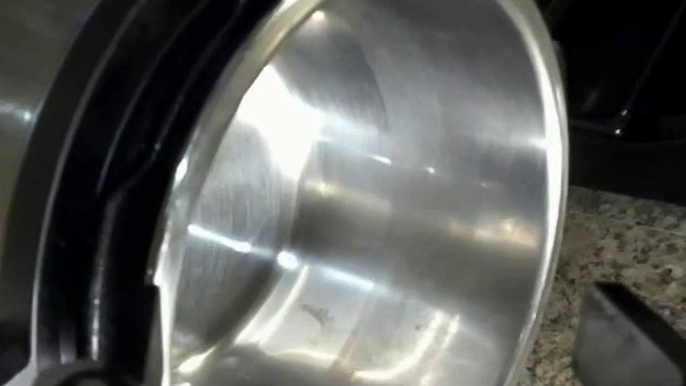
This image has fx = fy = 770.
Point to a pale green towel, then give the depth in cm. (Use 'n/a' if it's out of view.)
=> n/a
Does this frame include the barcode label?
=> nope
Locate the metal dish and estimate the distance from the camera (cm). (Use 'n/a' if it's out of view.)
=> (x=384, y=218), 34.0 cm
